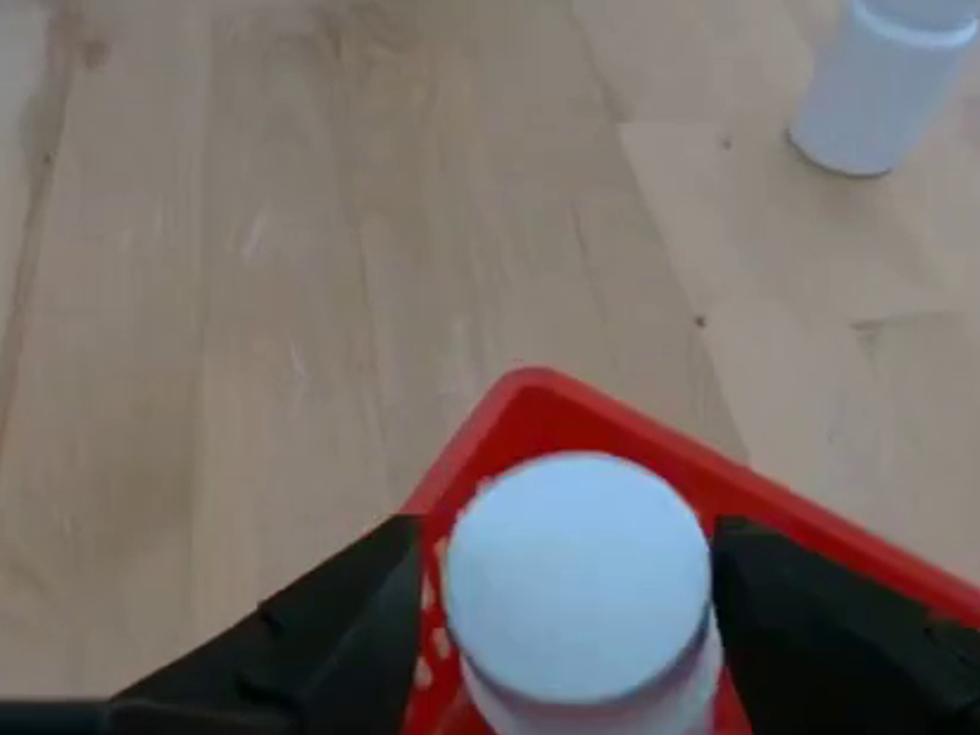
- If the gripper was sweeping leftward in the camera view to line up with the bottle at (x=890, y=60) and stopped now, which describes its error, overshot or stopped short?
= overshot
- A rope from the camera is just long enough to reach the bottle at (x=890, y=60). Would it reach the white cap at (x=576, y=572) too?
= yes
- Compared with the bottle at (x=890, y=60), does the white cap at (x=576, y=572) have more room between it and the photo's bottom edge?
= no
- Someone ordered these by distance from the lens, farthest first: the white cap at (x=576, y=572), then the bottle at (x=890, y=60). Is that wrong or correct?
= wrong
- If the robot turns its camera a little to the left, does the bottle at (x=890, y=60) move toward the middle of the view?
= no
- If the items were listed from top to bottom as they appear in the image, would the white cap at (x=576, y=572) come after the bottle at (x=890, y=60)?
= yes
